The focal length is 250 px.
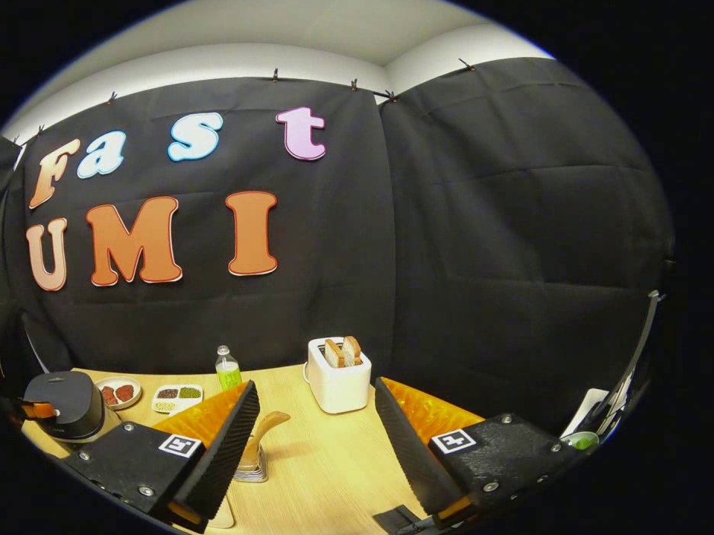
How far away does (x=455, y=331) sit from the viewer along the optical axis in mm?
764

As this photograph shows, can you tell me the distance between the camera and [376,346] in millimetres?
980

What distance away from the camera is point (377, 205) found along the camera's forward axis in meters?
0.942

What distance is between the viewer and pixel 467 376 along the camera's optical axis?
2.291 feet

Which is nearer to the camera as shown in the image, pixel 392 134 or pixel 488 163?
pixel 488 163

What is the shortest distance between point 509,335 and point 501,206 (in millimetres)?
433

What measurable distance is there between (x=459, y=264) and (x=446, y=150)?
47.0cm

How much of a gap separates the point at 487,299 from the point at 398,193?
584 mm

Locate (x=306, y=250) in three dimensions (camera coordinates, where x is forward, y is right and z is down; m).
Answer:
(0.827, -0.175, -0.068)

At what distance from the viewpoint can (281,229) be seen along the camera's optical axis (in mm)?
780

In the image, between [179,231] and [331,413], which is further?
[179,231]

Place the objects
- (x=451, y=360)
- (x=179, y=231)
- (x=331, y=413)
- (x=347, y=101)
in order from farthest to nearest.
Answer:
(x=347, y=101) > (x=451, y=360) > (x=179, y=231) > (x=331, y=413)

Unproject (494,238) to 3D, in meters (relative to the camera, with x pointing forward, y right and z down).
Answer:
(0.661, 0.429, -0.103)

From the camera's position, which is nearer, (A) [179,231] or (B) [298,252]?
(A) [179,231]

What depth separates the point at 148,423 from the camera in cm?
31.5

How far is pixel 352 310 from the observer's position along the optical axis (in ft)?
3.014

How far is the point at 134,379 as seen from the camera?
488mm

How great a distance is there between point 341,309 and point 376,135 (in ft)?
2.820

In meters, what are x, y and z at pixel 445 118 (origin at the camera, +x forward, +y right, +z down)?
(0.731, 0.376, -0.646)

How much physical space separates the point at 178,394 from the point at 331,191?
0.939 metres

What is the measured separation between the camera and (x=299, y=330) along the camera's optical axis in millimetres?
840

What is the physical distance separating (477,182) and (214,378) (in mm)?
1143

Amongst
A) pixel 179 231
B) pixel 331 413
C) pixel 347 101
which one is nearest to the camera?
pixel 331 413
